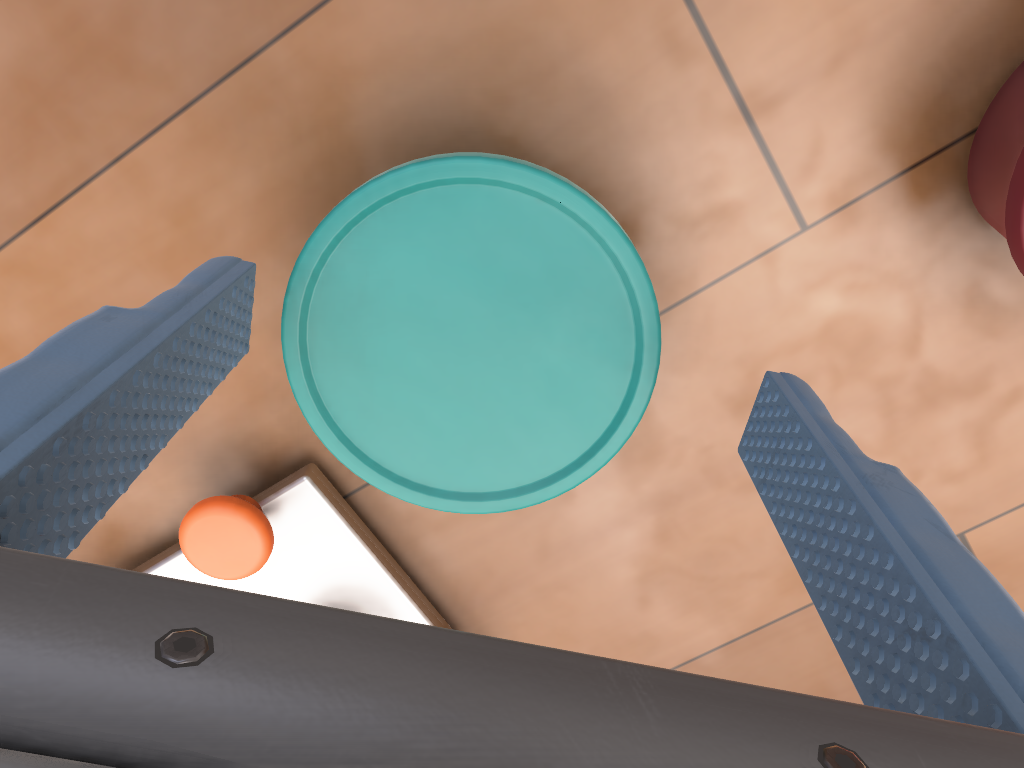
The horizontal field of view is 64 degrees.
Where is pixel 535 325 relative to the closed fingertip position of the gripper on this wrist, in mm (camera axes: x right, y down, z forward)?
(8, -10, 14)

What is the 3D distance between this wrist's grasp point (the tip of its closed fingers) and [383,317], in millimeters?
38

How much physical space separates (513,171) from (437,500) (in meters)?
0.098

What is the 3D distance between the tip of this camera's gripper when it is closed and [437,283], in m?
0.030

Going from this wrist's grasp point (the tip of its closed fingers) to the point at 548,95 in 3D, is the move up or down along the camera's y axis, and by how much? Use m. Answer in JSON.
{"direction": "up", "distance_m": 0.084}

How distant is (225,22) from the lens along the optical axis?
24.8 centimetres

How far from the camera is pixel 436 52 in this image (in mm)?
250

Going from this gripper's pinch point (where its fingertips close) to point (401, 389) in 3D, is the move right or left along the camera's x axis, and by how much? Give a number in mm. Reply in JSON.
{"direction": "left", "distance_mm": 30}

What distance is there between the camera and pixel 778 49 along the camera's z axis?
9.78 inches

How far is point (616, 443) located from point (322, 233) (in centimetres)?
9.9

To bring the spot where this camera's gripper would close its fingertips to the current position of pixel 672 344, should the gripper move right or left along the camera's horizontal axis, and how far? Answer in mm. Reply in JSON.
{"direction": "right", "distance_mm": 57}

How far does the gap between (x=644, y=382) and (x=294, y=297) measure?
9.8 centimetres

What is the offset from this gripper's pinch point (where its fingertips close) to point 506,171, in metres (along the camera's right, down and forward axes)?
(0.000, -0.047, -0.003)

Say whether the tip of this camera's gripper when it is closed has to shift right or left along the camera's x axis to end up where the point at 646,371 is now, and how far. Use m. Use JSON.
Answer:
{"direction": "right", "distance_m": 0.038}

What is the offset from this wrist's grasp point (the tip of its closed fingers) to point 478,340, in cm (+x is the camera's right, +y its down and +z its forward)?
(-0.8, -0.6, 1.6)

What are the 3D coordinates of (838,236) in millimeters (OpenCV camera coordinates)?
(108, -49, 270)

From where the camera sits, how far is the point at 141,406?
14.4cm

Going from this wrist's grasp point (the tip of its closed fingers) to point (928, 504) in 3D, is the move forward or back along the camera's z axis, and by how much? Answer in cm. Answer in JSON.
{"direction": "back", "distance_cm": 5.5}

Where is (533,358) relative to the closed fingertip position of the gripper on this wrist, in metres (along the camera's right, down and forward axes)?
(0.007, -0.001, 0.018)

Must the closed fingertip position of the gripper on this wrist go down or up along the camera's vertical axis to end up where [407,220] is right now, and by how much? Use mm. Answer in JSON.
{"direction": "up", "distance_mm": 36}
